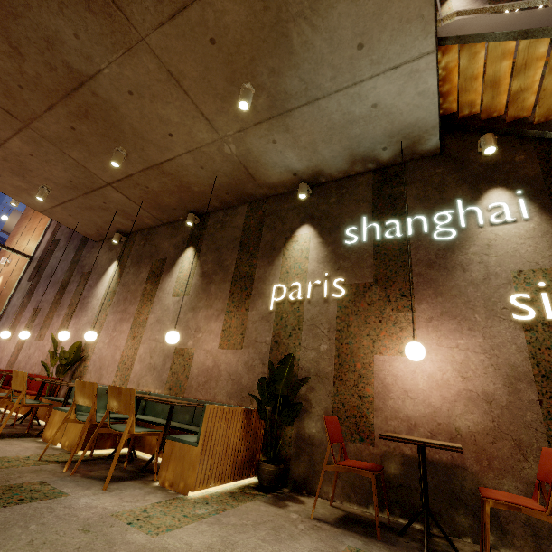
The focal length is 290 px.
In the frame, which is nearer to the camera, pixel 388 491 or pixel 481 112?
pixel 388 491

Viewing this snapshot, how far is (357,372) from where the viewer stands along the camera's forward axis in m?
3.61

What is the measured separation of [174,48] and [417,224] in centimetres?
381

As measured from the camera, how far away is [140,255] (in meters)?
7.15

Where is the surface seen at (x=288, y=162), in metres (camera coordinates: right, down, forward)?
(0.21, -1.91, 4.85)

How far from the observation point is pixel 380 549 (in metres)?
2.18

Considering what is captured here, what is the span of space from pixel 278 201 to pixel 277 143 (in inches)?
48.5

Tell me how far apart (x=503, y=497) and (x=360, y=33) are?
4.49 metres

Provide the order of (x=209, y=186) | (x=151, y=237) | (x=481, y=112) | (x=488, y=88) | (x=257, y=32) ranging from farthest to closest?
(x=151, y=237)
(x=209, y=186)
(x=481, y=112)
(x=488, y=88)
(x=257, y=32)

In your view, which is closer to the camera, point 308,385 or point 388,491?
point 388,491

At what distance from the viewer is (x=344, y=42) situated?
319cm

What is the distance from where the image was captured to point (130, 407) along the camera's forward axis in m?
2.94

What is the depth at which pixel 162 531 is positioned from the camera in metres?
1.98

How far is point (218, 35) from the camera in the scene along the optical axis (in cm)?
328

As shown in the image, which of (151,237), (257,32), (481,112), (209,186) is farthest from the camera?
(151,237)

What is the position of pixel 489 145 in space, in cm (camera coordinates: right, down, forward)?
(274, -168, 373)

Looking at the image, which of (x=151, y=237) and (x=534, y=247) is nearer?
(x=534, y=247)

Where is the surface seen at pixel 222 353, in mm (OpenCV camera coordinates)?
(-870, 1268, 4713)

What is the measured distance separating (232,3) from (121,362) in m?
6.00

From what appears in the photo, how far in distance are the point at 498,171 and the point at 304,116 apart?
2.67 meters

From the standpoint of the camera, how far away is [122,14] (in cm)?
321

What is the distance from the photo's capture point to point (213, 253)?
5854mm

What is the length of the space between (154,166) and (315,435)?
203 inches
